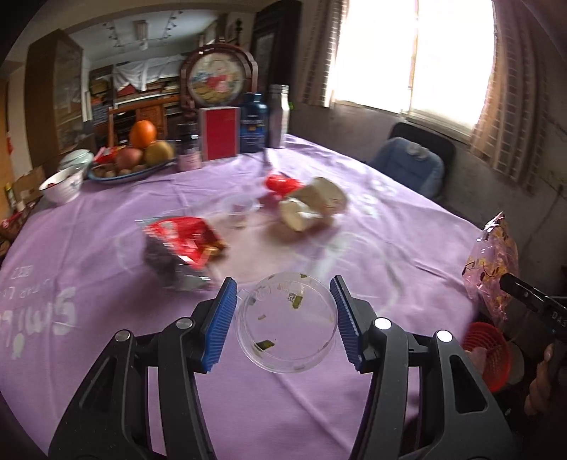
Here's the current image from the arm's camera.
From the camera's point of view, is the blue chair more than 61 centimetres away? Yes.
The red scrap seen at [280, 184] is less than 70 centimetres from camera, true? Yes.
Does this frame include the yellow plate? No.
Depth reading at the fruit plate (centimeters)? Roughly 43.3 centimetres.
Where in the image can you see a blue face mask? This image doesn't seem to have a blue face mask in it.
